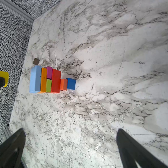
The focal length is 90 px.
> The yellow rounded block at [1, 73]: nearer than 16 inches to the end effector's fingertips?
yes
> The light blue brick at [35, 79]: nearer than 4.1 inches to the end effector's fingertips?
no
